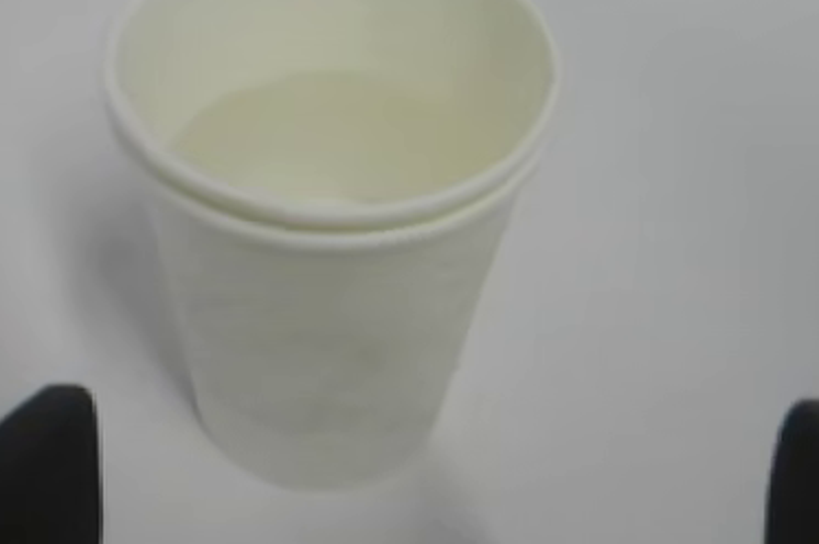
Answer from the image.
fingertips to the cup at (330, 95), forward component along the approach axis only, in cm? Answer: around 8.9 cm
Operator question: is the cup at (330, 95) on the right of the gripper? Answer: no
